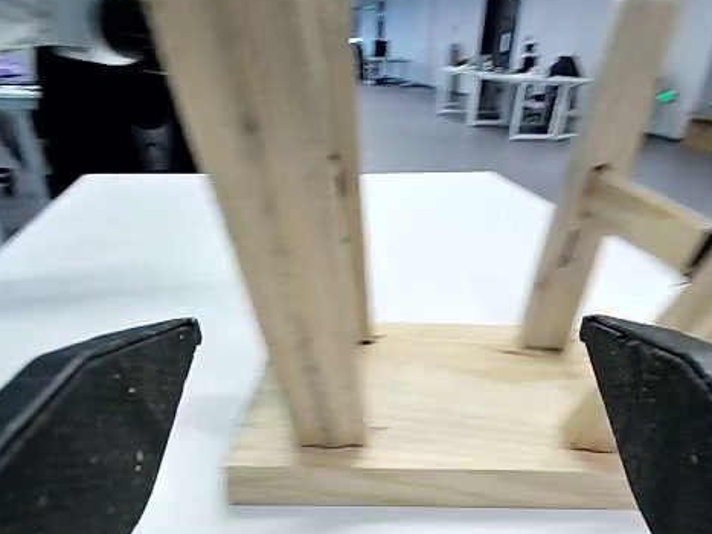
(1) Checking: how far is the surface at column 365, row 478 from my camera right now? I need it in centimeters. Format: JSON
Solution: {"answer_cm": 20.0}
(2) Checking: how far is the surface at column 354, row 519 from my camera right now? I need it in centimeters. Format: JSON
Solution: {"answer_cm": 19.9}
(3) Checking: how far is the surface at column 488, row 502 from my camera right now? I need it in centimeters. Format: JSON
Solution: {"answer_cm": 20.3}
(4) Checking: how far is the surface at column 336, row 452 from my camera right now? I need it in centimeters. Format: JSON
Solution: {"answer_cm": 20.7}
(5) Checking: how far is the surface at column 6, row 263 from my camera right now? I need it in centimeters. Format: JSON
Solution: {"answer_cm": 44.8}
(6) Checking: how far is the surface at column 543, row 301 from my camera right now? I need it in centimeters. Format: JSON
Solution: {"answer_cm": 27.1}
